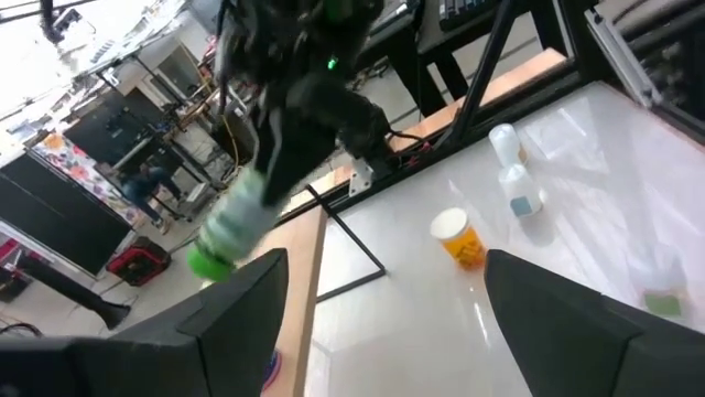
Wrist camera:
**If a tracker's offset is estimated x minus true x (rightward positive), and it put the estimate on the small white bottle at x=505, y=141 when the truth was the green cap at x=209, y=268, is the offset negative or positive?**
positive

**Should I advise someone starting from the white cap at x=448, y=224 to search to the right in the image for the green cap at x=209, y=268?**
no

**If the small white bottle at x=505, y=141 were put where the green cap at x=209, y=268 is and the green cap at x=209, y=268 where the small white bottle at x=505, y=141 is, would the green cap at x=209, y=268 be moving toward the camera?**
no

